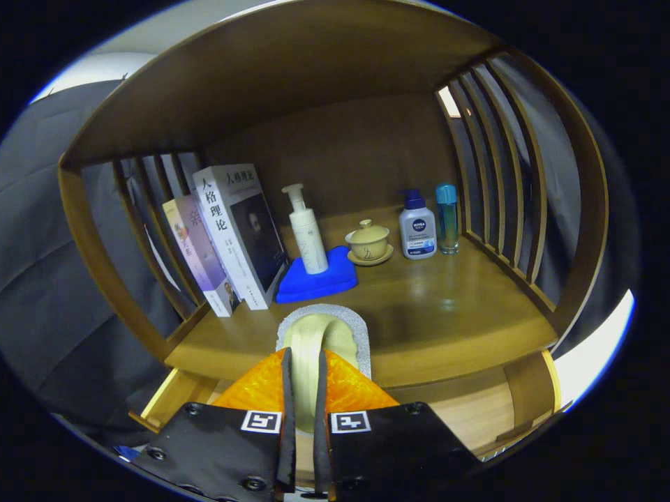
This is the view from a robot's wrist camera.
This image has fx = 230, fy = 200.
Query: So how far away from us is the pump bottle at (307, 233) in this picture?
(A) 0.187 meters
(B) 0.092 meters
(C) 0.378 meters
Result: C
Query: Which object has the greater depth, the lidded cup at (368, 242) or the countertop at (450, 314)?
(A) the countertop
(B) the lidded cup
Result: B
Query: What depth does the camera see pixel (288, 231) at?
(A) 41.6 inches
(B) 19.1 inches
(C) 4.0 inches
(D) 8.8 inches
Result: B
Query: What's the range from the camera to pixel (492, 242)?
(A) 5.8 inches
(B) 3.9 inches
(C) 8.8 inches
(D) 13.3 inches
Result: D
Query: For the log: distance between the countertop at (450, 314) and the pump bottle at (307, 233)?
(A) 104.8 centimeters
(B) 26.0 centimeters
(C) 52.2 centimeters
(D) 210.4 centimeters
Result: B
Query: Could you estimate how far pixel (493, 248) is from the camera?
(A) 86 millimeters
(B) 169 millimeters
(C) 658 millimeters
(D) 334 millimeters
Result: D
